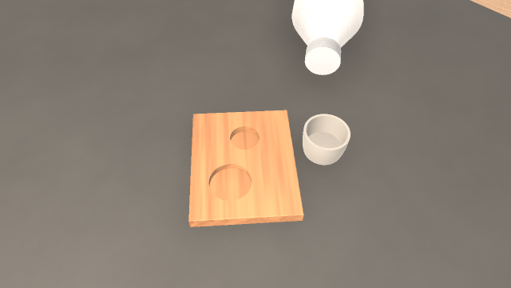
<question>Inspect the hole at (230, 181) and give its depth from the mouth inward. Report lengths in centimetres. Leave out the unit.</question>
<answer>0.6</answer>
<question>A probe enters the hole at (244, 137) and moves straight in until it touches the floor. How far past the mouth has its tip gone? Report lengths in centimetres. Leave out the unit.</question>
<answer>0.7</answer>
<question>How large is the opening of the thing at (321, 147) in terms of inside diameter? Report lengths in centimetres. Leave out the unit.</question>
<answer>3.2</answer>
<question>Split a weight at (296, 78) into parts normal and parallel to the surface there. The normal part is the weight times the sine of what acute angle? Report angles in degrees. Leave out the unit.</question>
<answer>90</answer>
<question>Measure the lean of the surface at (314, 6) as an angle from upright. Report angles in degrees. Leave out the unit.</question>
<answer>50</answer>
